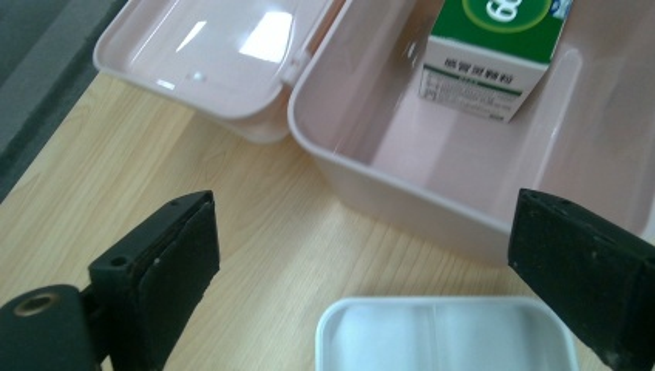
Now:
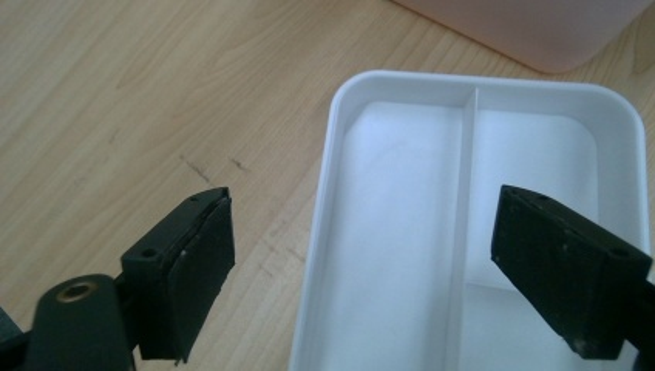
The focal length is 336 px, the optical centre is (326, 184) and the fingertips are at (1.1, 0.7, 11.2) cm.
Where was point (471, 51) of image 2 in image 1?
[426, 248]
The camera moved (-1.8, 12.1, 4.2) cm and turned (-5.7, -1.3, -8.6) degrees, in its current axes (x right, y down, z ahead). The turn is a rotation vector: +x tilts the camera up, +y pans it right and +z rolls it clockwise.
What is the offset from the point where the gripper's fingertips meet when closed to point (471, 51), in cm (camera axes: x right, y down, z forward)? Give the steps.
In image 1: (426, 248)
Lens distortion: small
Without the rotation = (426, 248) rotated by (5.7, 1.3, 8.6) degrees = (425, 229)
Parallax in y = 229 - 51 = 178 px
Pixels from centre = 229 - 184 = 45 px
Depth = (focal length * move down - pixels from centre * move ahead) / parallax = (336 * 12.1 - 45 * 4.2) / 178 = (4065.6 - 189) / 178 = 3876.6 / 178 = 21.8 cm
Right of the camera ~ 9.6 cm
Down from the camera ~ -8.7 cm
From the fingertips = (right, down, depth) - fingertips = (9.6, -8.7, 21.8) - (1.1, 0.7, 11.2) = (8.5, -9.4, 10.6) cm
Would closing now pinch that exact spot? no
